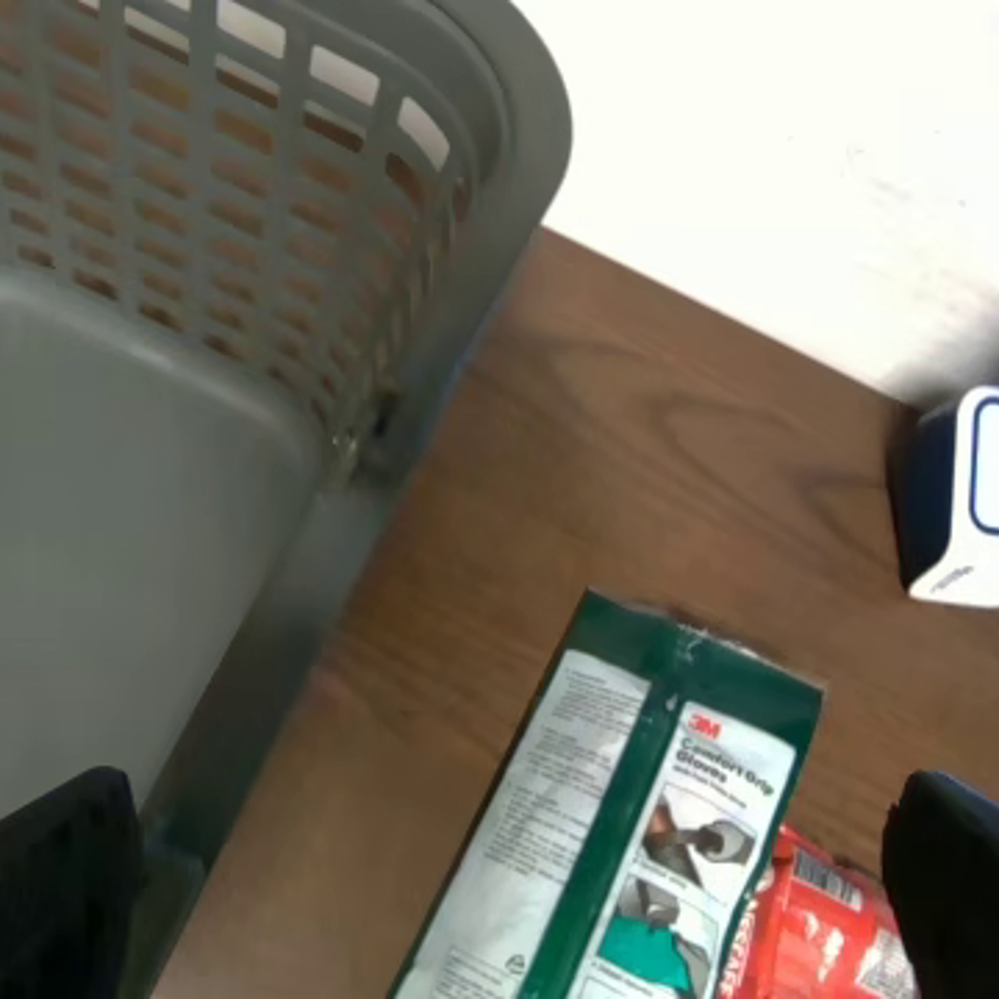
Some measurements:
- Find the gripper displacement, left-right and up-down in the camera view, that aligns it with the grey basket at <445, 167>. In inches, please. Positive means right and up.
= [-0.8, 1.6]
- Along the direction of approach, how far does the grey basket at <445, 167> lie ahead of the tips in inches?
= 9.1
